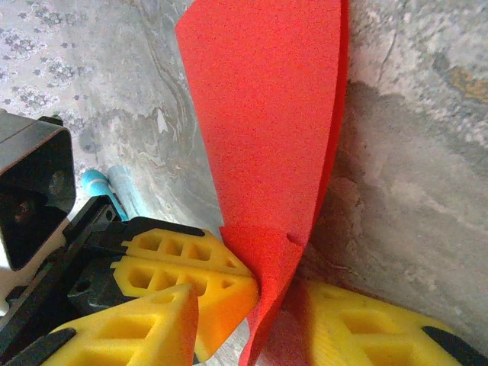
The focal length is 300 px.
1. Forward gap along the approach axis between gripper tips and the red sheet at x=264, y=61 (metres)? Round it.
It's 0.04 m.
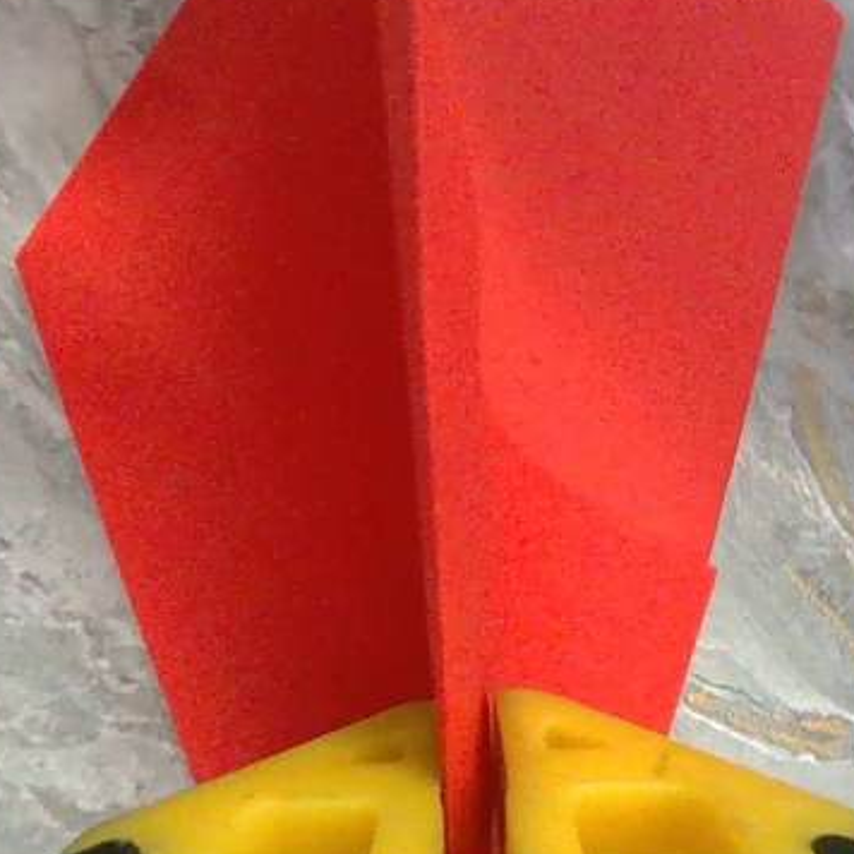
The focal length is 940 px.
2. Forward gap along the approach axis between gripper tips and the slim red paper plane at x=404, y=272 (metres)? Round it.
It's 0.05 m.
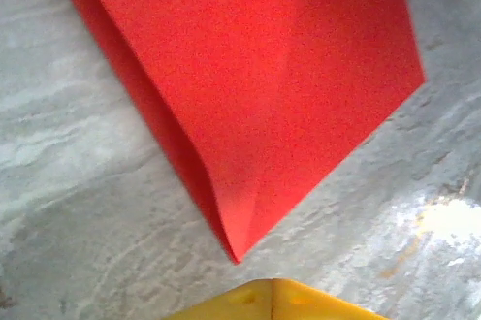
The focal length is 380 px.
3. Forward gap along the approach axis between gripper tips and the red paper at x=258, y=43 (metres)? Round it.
It's 0.03 m.
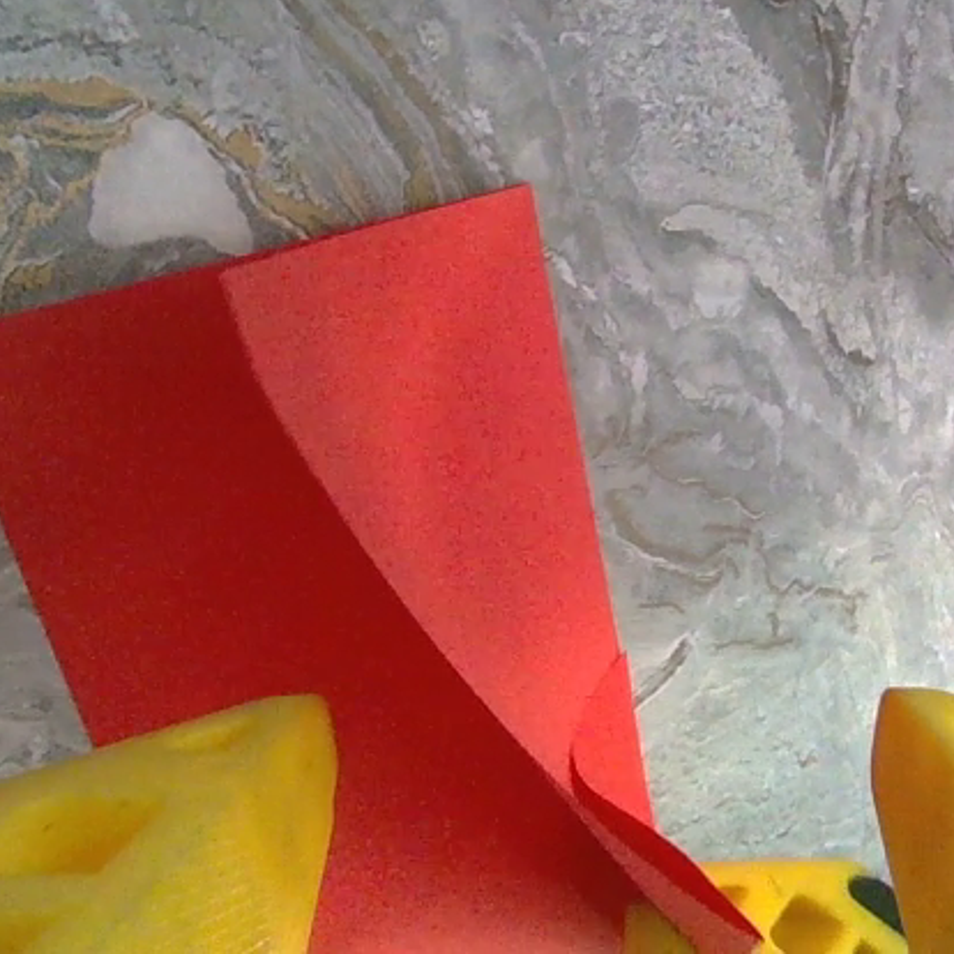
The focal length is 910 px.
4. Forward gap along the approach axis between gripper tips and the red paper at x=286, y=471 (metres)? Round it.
It's 0.04 m.
